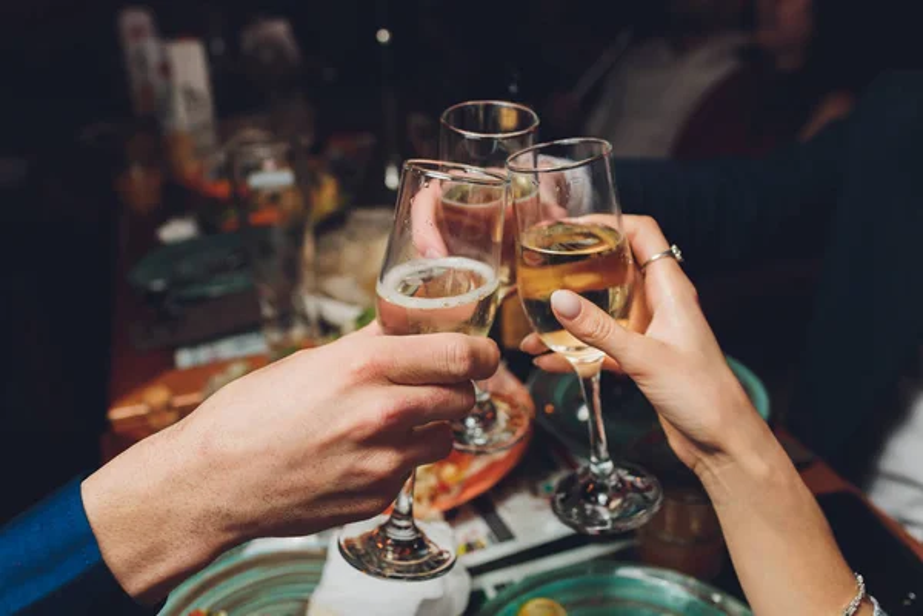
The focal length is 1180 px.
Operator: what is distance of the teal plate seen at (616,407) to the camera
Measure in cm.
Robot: 112.6
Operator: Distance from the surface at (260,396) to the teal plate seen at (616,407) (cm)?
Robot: 40.1
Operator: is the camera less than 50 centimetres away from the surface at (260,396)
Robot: No.
